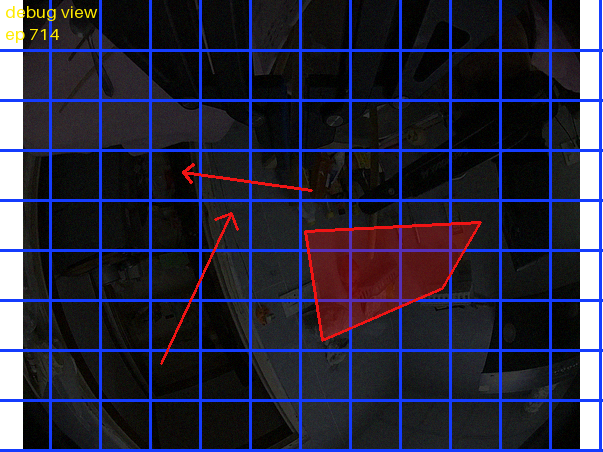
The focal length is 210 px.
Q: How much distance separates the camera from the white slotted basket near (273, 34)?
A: about 13.2 cm
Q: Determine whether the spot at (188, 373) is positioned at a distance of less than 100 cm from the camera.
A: no
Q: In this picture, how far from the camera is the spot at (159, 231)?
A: about 155.3 cm
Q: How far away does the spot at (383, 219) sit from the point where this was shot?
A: about 102.9 cm
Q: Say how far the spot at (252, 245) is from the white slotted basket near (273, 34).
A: about 64.0 cm
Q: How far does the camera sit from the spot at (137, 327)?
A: about 126.9 cm
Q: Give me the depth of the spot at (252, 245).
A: about 70.5 cm
